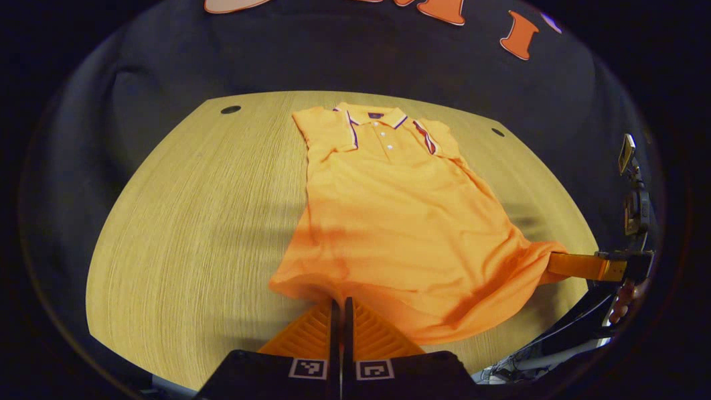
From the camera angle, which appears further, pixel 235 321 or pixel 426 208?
pixel 426 208

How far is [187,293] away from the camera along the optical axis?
15.2 cm

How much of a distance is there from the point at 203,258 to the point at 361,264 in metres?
0.177

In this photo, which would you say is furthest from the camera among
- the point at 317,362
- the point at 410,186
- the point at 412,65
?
the point at 412,65

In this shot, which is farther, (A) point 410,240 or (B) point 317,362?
(A) point 410,240

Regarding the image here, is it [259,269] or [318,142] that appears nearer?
[259,269]

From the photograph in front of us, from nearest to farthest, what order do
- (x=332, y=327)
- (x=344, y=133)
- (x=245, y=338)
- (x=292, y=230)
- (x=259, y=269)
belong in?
(x=332, y=327) → (x=245, y=338) → (x=259, y=269) → (x=292, y=230) → (x=344, y=133)

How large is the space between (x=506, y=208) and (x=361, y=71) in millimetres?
557

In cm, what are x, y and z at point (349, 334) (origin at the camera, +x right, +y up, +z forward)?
(-0.2, -8.0, 9.3)

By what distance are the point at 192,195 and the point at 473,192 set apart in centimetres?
42.9

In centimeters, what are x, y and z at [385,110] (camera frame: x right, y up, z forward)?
(8.1, 26.2, 50.8)

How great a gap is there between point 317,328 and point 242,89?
71.6cm

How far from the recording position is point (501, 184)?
35.8 centimetres

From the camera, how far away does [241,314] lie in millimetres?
153

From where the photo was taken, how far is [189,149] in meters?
0.324

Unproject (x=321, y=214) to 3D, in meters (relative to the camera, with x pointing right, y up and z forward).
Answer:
(-0.040, -0.018, 0.244)

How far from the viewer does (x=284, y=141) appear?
1.183 ft

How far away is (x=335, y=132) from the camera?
0.385m

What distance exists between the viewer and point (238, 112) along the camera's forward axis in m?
0.453

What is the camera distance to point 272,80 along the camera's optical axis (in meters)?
0.517

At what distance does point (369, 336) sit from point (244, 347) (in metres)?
0.133

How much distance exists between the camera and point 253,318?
0.153m

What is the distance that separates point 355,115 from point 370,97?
19.8 cm
